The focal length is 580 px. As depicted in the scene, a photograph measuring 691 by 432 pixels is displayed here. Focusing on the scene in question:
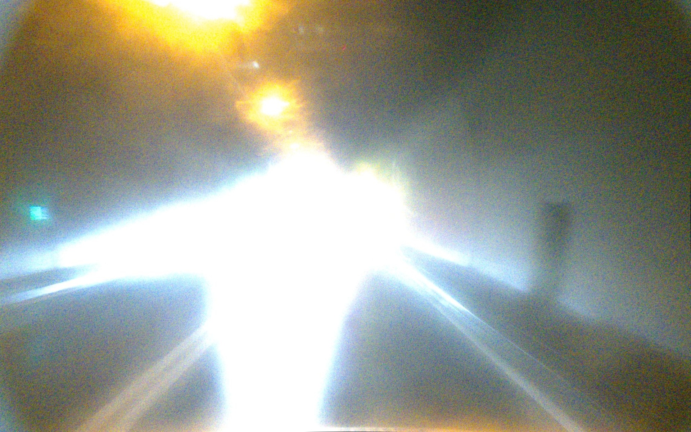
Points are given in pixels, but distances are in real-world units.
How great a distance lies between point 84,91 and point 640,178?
1310 cm

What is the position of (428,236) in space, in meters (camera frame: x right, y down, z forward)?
(9.80, 2.94, 73.82)

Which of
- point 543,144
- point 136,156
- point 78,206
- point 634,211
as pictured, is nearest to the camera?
point 634,211

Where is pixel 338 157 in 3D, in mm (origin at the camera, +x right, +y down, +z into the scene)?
(-1646, -6707, 74133)

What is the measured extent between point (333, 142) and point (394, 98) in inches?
372

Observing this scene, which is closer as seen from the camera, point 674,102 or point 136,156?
point 674,102

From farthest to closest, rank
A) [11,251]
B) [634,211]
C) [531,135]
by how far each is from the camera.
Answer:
[11,251], [531,135], [634,211]

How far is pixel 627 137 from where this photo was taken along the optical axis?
7119mm

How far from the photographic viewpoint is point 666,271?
6.31 m

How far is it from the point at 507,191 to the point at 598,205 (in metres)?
4.36

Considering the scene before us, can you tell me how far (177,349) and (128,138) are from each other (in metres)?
13.5

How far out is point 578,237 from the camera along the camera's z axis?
8453 millimetres

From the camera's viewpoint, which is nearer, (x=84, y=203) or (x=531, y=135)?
(x=531, y=135)

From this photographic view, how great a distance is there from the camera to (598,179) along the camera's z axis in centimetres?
787

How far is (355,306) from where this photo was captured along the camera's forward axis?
2896 inches

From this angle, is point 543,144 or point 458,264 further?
point 458,264

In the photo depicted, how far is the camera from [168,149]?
23.2 metres

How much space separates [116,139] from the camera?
57.8ft

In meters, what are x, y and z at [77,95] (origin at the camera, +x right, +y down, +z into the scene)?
(-6.85, -2.80, 14.54)

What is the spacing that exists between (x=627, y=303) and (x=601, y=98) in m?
2.61

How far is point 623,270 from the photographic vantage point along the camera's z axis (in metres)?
7.08

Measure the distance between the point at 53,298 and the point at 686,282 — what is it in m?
9.84

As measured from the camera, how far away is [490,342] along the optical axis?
7.09 meters
